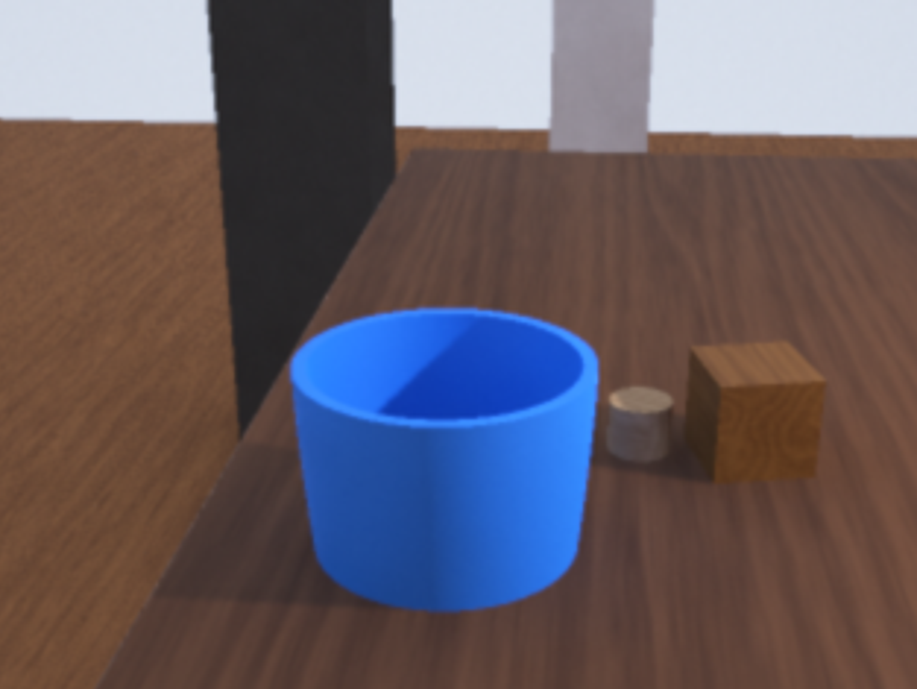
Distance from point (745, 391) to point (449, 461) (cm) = 15.2 cm
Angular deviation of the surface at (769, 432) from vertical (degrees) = 0°
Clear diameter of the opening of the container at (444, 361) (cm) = 9.8 cm
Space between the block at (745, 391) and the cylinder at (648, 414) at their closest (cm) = 0.8 cm
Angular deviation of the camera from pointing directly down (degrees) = 68°
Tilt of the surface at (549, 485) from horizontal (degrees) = 86°
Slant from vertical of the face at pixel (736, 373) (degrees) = 88°
